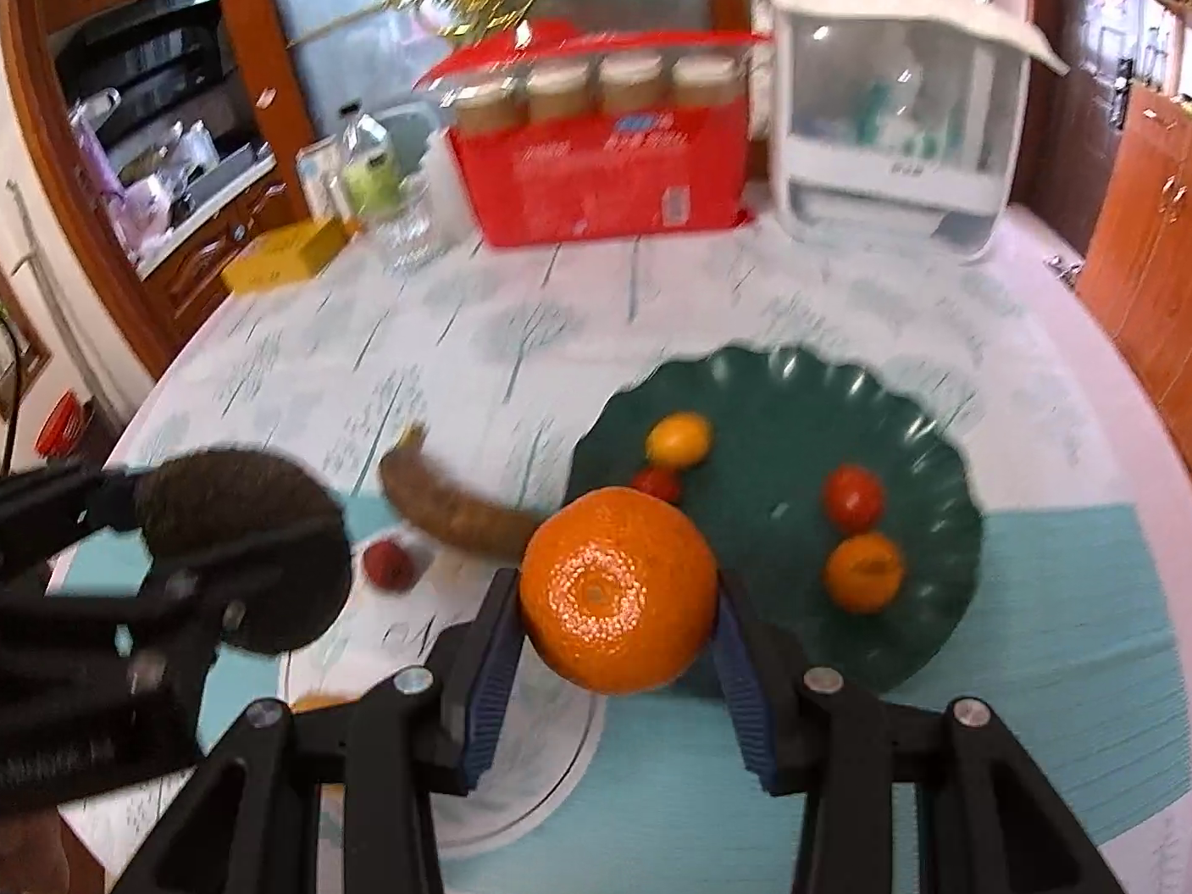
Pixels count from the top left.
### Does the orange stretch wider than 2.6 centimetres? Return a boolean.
True

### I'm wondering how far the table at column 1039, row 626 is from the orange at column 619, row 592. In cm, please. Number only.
28.2

